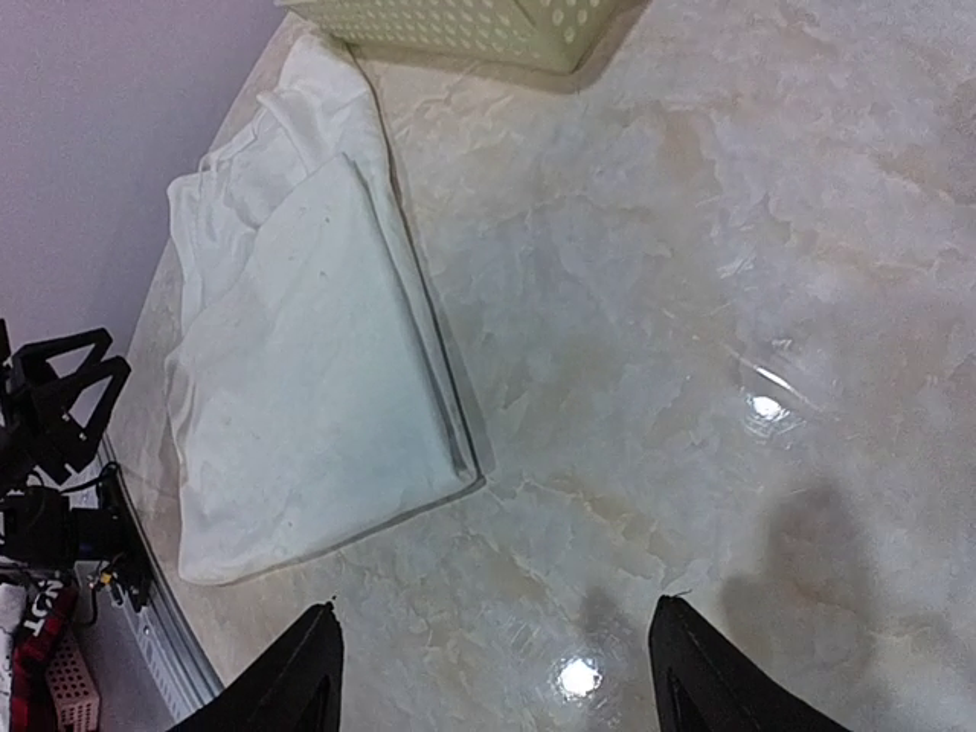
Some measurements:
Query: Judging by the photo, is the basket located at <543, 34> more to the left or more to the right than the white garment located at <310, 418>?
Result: right
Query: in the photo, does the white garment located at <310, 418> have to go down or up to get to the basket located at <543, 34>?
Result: up
